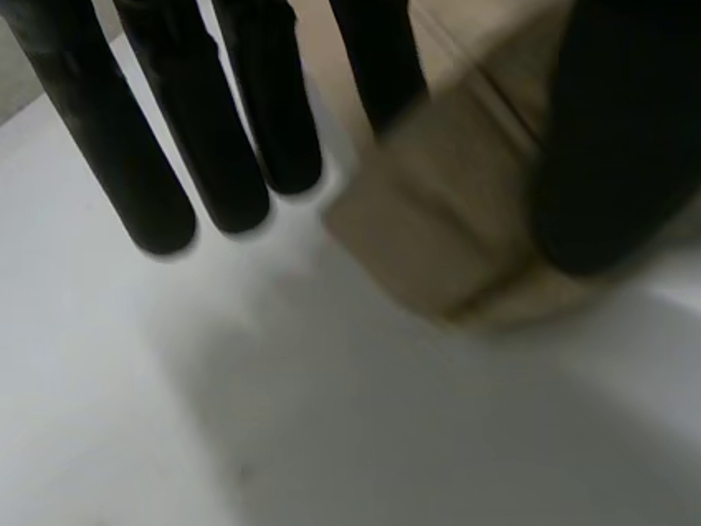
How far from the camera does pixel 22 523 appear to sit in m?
0.164

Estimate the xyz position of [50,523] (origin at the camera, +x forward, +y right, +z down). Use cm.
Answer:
(16.0, -7.5, 6.5)

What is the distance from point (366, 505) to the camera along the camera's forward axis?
12.7 cm

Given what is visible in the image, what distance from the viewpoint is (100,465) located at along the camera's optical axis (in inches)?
6.55

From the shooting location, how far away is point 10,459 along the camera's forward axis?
0.186 meters

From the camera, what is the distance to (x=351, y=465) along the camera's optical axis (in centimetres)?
13.4

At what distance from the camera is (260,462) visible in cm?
14.4

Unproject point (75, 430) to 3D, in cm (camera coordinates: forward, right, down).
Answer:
(18.1, -7.7, 4.7)

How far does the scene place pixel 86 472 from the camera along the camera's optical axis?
16.7cm

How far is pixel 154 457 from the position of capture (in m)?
0.159

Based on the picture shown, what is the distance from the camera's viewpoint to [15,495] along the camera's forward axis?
0.173 metres
